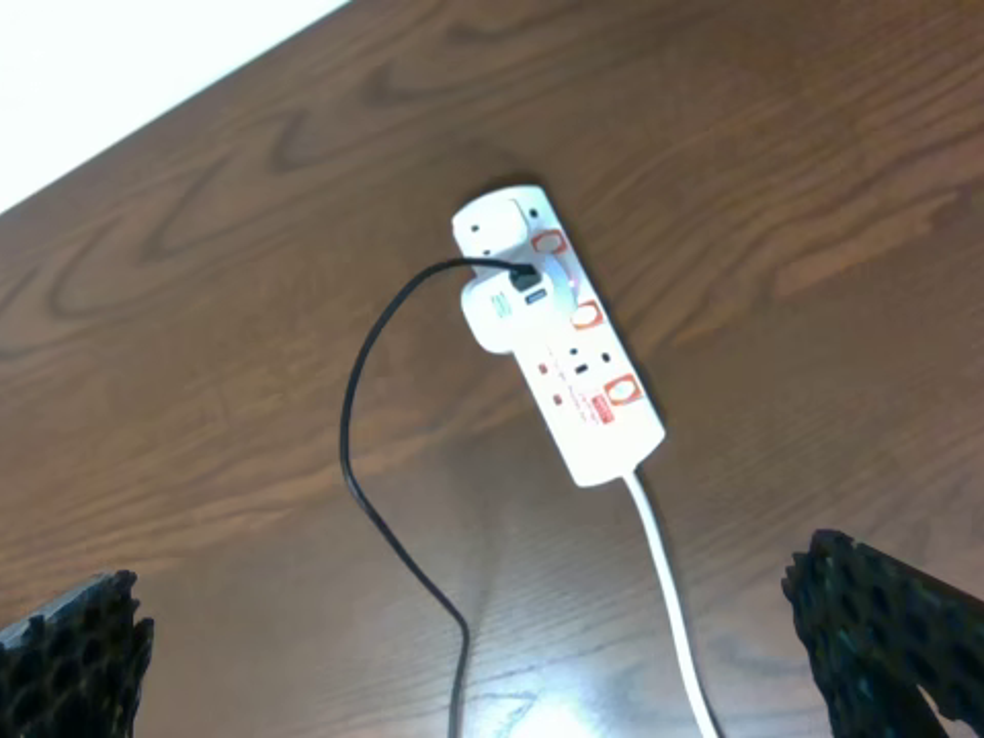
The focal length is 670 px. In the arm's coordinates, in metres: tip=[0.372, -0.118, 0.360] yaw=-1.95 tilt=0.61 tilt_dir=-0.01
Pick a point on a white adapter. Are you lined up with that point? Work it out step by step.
White adapter: at (540, 318)
Where the gripper would land if it went straight down: (577, 489)
Error right in the picture ≈ -0.018 m
Error up in the picture ≈ 0.106 m
Picture right, in the arm's axes = (cos(yaw), sin(yaw)) = (cos(-1.95), sin(-1.95)) = (-0.370, -0.929)
Picture up, in the arm's axes = (-sin(yaw), cos(yaw)) = (0.929, -0.370)
Move = error right × picture right + error up × picture up = -0.018 × (-0.370, -0.929) + 0.106 × (0.929, -0.370) = (0.105, -0.022) m
Goal = tip + move = (0.372, -0.118) + (0.105, -0.022) = (0.477, -0.140) m
Length of the move = √(0.105² + (-0.022)²) = 0.107 m
Lined up (within 0.02 m)? 0.107 ≥ 0.02, so no
